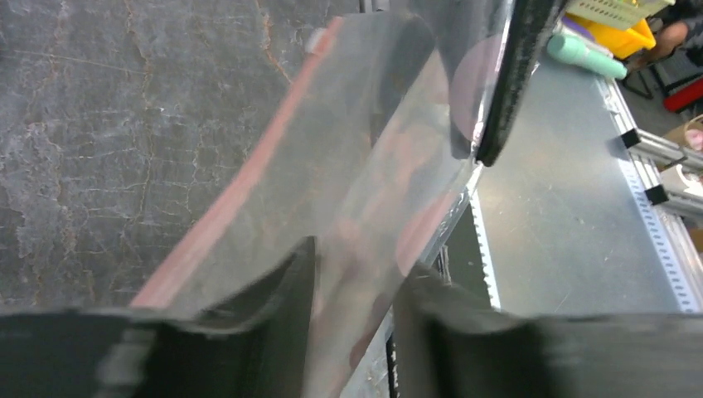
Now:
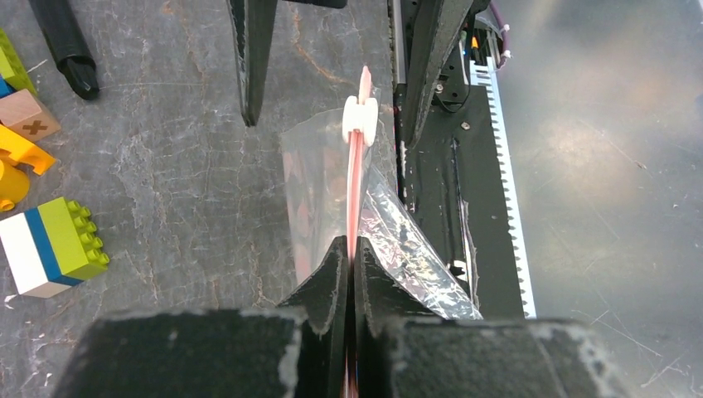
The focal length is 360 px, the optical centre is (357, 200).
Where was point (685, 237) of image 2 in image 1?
[616, 288]
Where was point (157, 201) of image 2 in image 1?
[62, 220]
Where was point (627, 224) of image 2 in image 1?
[575, 274]
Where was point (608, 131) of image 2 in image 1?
[553, 186]
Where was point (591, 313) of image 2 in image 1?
hidden
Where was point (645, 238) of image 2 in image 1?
[590, 288]
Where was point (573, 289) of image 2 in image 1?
hidden
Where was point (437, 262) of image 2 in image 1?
hidden
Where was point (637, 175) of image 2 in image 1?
[578, 229]
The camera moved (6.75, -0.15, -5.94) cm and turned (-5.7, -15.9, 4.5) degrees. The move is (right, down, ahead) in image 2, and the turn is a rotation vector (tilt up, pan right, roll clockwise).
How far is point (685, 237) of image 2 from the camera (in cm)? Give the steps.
In image 1: (616, 288)
Lens distortion: small
With the camera's turn undone = (616, 288) rotated by (5.7, 15.9, -4.5) degrees = (811, 241)
Parallax in x = 811 - 685 = 126 px
Pixels from centre = 811 - 357 = 454 px
Depth = (focal length * move right - pixels from centre * move ahead) / parallax = (360 * 6.75 - 454 * (-5.94)) / 126 = (2430 - (-2696.76)) / 126 = 5126.76 / 126 = 40.7 cm
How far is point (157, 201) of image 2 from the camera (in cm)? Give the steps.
In image 1: (62, 220)
Lens distortion: small
With the camera's turn undone = (62, 220) rotated by (5.7, 15.9, -4.5) degrees = (202, 200)
Parallax in x = 202 - 157 = 45 px
Pixels from centre = 202 - 357 = -155 px
Depth = (focal length * move right - pixels from centre * move ahead) / parallax = (360 * 6.75 - (-155) * (-5.94)) / 45 = (2430 - 920.7) / 45 = 1509.3 / 45 = 33.5 cm
